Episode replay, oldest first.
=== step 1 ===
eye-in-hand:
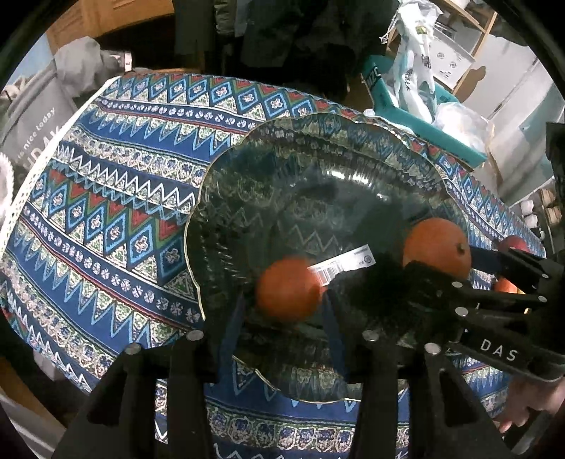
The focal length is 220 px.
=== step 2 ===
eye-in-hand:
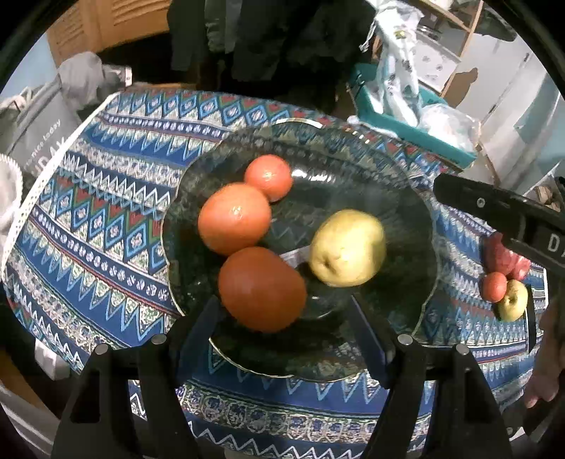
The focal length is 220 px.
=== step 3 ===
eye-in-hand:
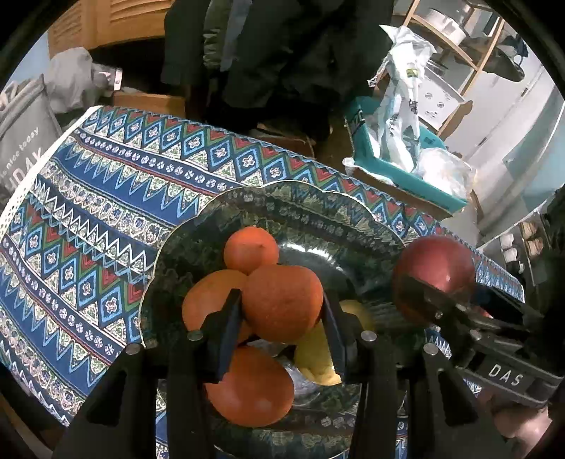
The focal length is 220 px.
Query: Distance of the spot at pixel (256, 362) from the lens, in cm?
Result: 12.7
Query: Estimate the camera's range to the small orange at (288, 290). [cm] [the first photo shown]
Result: 11.0
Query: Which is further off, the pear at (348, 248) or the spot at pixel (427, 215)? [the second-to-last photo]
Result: spot at pixel (427, 215)
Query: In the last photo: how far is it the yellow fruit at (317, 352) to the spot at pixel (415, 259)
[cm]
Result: 9.2
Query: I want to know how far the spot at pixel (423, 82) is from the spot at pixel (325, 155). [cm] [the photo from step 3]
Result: 40.0
